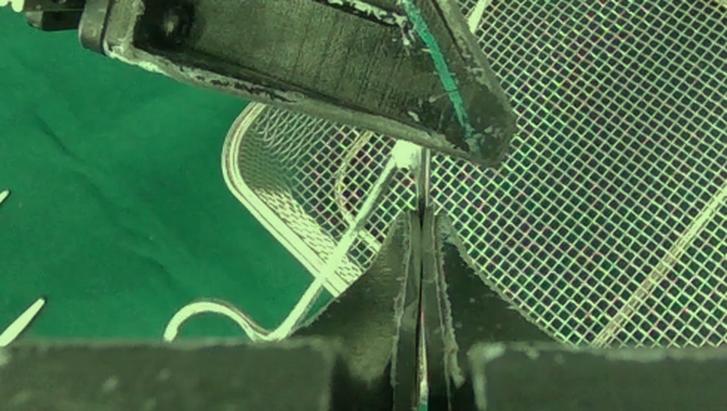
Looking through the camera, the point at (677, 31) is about 307 millimetres away.
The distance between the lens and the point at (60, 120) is 399 millimetres.
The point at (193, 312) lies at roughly 349 millimetres from the camera.
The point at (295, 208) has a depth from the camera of 330 millimetres.
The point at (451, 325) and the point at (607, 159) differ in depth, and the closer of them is the point at (451, 325).
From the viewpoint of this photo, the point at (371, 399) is 45 millimetres away.
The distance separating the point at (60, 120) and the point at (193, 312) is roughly 149 millimetres.
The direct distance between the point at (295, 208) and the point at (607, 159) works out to 157 millimetres.
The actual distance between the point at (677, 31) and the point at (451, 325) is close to 288 millimetres.
